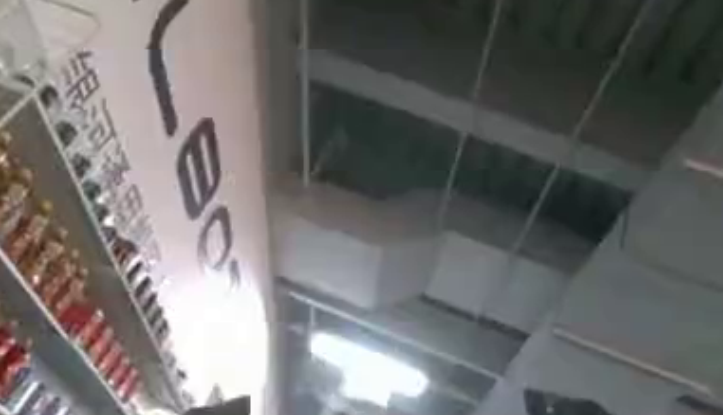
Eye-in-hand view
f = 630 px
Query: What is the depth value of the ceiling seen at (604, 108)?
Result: Roughly 3491 mm.
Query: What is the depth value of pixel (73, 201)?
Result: Roughly 2072 mm.
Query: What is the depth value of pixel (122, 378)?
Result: Roughly 3023 mm.
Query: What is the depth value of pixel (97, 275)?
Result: Roughly 2557 mm.
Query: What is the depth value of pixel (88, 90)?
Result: Roughly 2444 mm.
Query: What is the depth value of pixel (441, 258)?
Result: Roughly 5048 mm.
